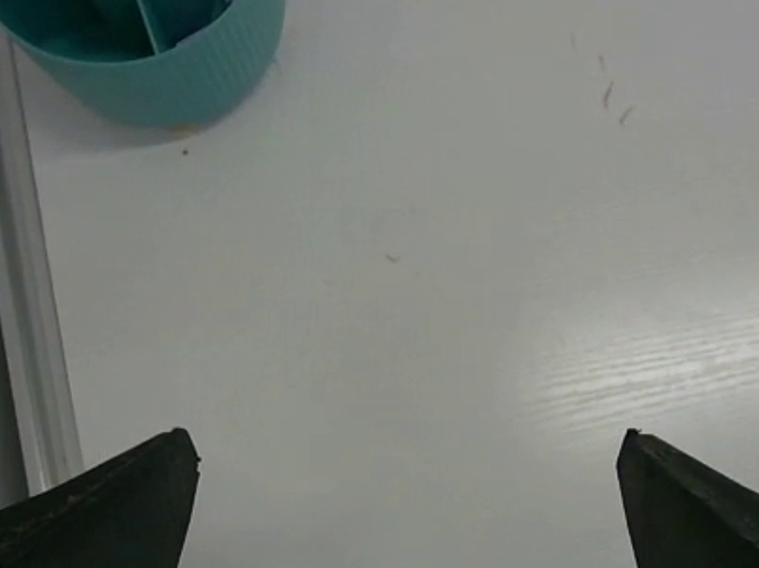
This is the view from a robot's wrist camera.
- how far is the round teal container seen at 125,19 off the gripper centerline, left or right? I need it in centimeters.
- Should be 15.6 centimeters left.
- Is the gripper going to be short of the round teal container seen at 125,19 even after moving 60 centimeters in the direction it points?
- no
